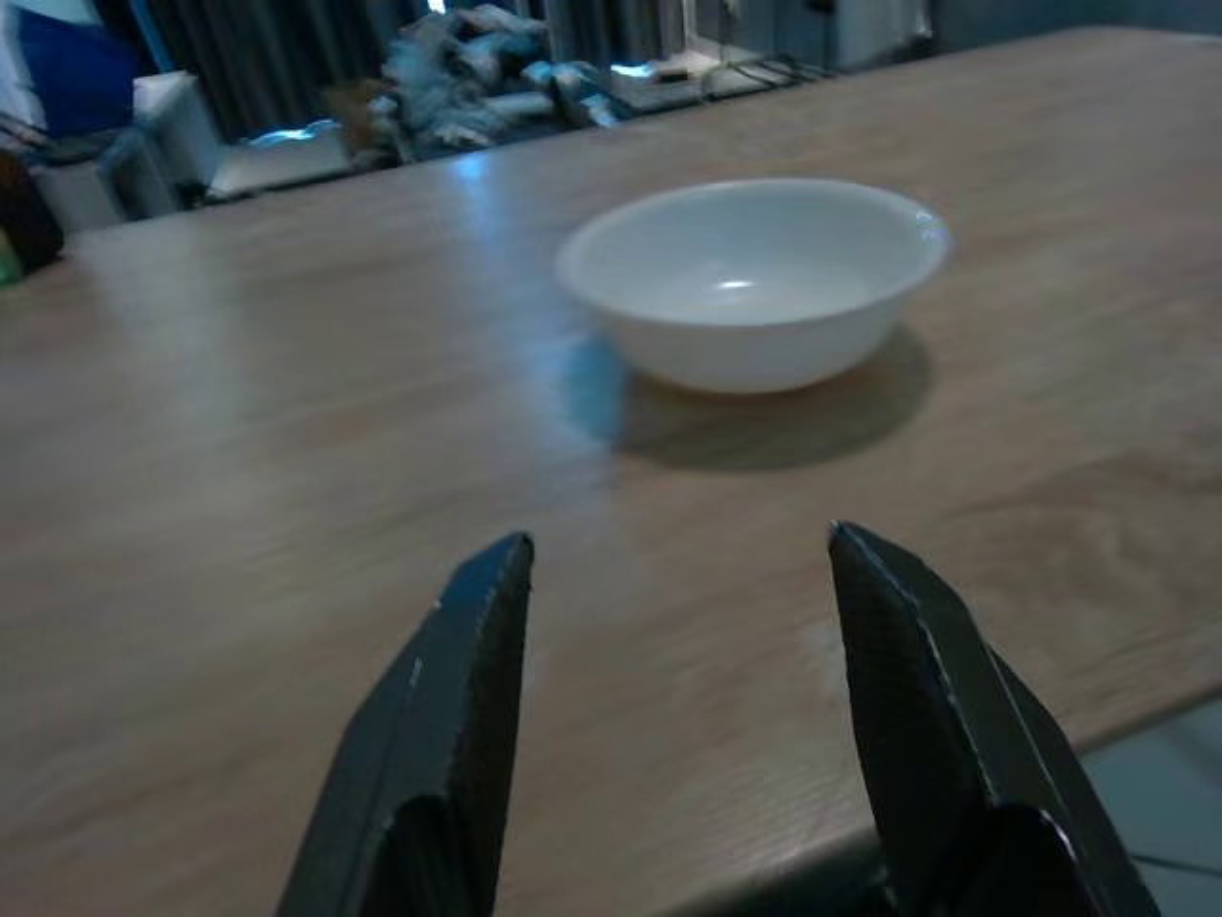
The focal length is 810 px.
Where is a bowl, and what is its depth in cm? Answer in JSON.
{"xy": [755, 277], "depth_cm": 35.5}
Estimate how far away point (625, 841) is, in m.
0.160
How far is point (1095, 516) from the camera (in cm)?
21.9
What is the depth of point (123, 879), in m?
0.169
